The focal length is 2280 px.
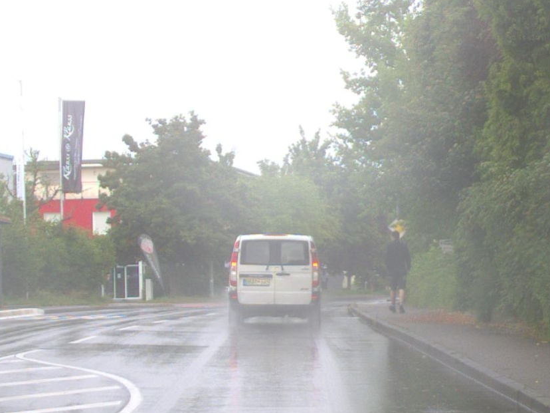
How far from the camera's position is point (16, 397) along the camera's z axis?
71.3ft

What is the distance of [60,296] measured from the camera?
7451 cm

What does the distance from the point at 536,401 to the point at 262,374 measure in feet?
78.5

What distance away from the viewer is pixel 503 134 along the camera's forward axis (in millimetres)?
35883

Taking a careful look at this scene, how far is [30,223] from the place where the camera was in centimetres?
7442

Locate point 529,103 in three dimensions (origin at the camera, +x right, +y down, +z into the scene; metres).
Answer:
(3.72, -1.50, 33.16)

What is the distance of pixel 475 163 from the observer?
38080 millimetres

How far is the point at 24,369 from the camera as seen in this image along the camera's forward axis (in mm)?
26131

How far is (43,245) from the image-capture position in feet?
250

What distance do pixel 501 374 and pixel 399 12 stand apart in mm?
34641

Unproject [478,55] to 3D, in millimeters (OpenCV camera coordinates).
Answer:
(3616, -2668, 40406)

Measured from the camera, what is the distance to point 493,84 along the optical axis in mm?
40478

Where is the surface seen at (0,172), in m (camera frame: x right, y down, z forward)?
(-8.54, -1.05, 71.64)

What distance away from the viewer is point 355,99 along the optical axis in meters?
65.1
